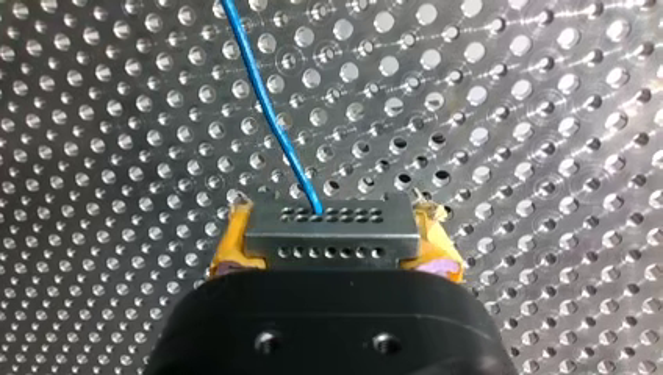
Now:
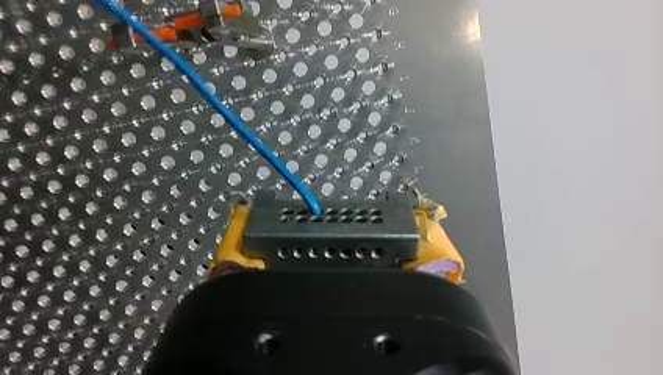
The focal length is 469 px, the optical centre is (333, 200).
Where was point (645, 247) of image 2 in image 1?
out of view
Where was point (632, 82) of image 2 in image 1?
out of view
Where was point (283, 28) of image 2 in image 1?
out of view
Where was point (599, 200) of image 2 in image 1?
out of view
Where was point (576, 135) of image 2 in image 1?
out of view
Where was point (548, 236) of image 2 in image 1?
out of view
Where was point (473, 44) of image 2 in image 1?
out of view
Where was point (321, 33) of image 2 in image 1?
out of view
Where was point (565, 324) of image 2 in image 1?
out of view
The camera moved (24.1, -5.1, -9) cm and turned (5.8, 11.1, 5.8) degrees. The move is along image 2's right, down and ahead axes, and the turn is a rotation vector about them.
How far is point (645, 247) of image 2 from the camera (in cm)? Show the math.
Match in image 1: out of view, so can't triangulate
Depth by eye ≈ 37.9 cm
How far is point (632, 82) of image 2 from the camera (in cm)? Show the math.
Match in image 1: out of view, so can't triangulate
Depth by eye ≈ 33.8 cm
